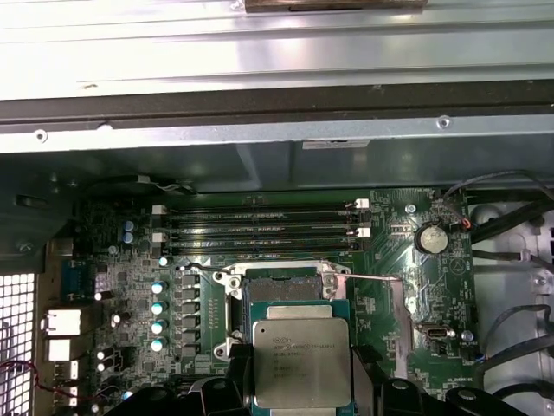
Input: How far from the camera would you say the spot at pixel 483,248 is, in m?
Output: I'd say 0.269 m.
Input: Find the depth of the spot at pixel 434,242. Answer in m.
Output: Looks like 0.251 m.
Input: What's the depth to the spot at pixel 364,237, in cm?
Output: I'd say 25.0 cm.
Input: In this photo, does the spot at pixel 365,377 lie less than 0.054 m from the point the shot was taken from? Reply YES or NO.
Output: NO
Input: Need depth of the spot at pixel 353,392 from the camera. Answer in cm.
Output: Close to 14.1 cm.
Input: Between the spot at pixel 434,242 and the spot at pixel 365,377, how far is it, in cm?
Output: It's about 16.1 cm.
